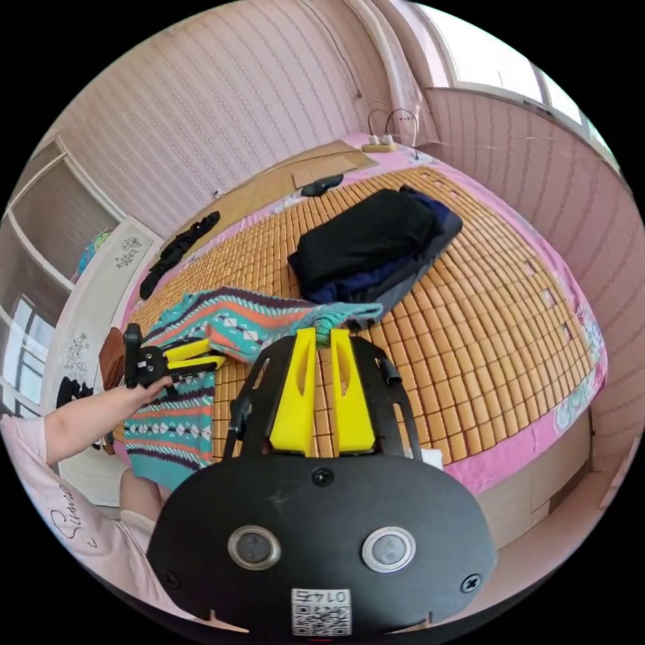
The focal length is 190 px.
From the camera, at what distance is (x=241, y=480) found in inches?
1.62

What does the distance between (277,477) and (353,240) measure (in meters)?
0.392

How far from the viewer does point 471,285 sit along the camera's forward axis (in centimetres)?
31.5

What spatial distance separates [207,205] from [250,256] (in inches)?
60.72

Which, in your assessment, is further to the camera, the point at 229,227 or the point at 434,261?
the point at 229,227

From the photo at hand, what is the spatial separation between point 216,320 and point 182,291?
0.509m

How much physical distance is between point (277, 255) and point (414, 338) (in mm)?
466

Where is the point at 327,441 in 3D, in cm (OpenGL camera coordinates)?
(0.6, -19.0, -28.8)

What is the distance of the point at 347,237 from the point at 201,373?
1.596 feet

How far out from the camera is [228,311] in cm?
46.9

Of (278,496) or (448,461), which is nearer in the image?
(278,496)

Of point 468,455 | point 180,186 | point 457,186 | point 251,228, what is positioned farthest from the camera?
point 180,186

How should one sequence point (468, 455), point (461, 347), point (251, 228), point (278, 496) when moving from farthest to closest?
point (251, 228), point (461, 347), point (468, 455), point (278, 496)

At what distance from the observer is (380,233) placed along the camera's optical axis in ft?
1.108

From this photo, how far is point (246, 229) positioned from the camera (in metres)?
0.750

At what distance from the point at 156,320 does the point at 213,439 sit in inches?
29.70

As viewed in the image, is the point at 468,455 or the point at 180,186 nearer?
the point at 468,455

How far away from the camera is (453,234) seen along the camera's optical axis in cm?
31.6

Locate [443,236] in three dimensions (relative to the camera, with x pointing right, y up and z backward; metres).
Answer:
(0.241, 0.184, -0.310)

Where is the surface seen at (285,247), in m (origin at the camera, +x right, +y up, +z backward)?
(-0.123, 0.258, -0.564)

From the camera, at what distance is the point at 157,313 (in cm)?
76.8

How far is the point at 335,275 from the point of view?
0.355 m

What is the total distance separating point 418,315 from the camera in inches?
12.94
